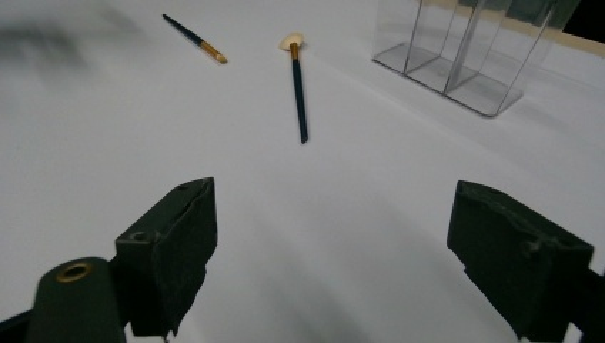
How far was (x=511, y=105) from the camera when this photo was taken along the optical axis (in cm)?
24.3

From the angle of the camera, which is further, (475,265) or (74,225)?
(74,225)

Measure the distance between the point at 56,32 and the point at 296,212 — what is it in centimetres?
38.3

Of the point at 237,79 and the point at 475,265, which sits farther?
the point at 237,79

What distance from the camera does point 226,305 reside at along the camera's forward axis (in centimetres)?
14.7

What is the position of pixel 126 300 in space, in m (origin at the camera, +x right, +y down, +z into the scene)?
(-0.038, 0.028, 0.067)

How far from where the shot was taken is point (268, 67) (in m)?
0.291

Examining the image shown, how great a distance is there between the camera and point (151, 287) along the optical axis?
6.5 cm

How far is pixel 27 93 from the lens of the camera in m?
0.275

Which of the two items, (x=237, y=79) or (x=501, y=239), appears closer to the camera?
(x=501, y=239)

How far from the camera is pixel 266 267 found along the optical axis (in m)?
0.159

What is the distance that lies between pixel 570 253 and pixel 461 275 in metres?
0.102

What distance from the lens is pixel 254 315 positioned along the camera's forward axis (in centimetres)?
14.3

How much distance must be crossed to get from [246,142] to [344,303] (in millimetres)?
129

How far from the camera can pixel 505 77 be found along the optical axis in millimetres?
225

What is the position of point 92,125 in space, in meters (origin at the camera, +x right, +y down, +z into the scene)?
(-0.165, -0.038, 0.242)

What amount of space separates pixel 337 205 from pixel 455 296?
2.97 inches
